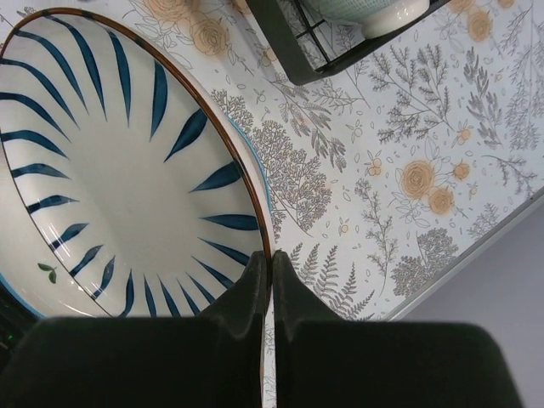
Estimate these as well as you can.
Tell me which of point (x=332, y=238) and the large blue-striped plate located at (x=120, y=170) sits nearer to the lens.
large blue-striped plate located at (x=120, y=170)
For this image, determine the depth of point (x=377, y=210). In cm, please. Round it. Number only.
34
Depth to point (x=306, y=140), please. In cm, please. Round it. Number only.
30
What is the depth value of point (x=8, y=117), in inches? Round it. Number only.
8
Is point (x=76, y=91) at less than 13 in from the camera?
Yes.
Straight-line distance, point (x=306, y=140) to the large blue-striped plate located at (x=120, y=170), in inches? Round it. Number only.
7
